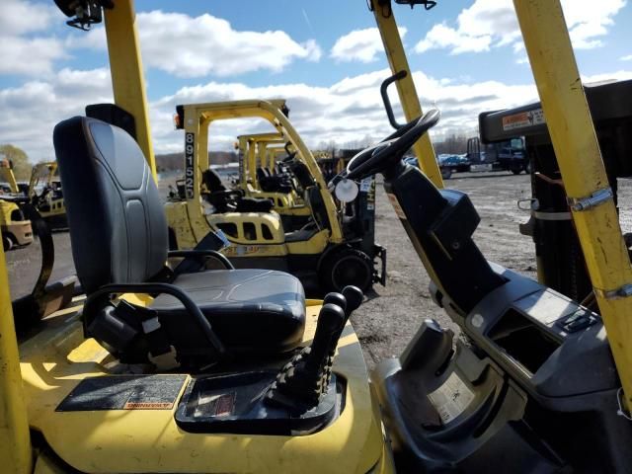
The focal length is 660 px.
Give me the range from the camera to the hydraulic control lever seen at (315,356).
1.35 m
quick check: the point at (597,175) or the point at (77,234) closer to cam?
the point at (597,175)
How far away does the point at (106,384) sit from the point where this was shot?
1.41 m
